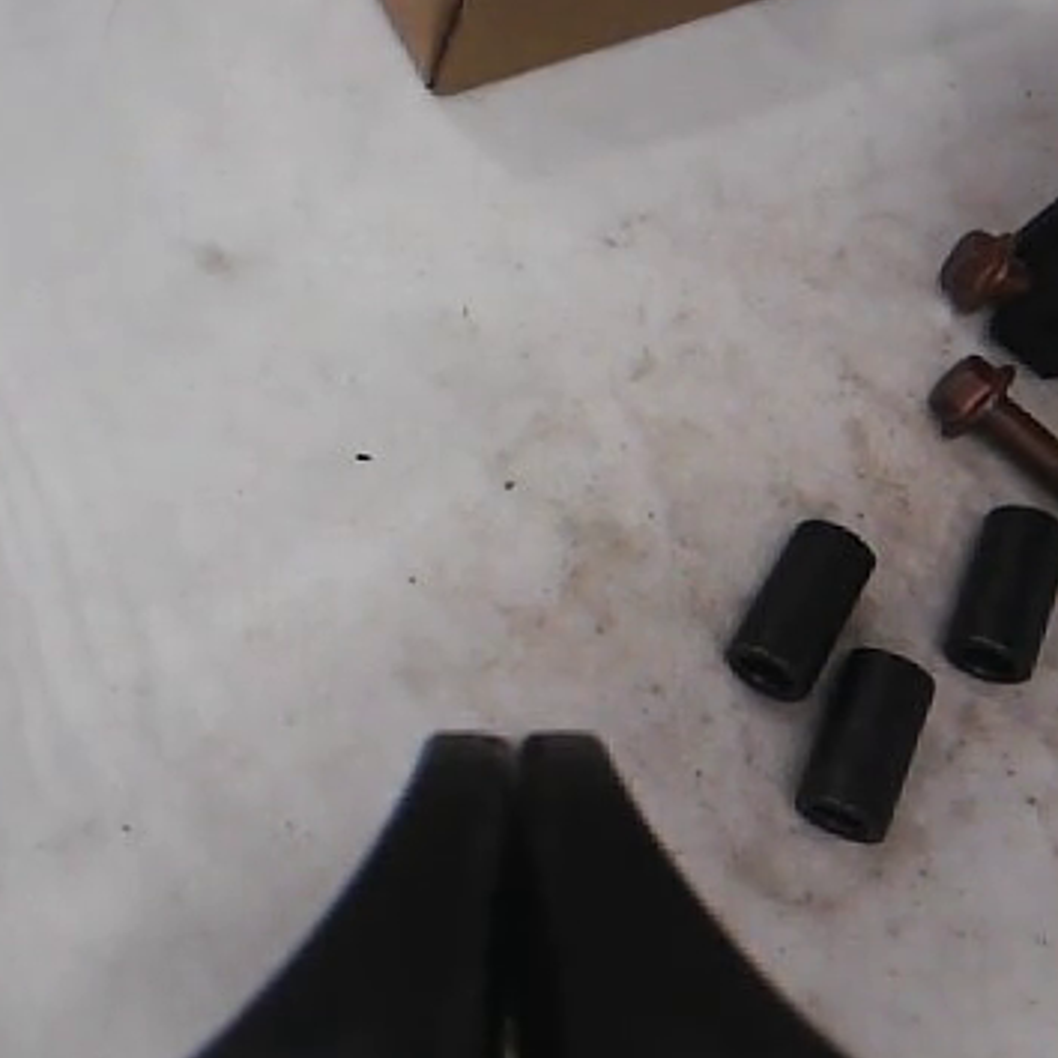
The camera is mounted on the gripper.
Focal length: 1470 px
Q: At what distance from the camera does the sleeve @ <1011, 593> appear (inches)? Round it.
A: approx. 12 in
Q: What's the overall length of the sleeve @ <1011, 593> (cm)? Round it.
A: approx. 4 cm
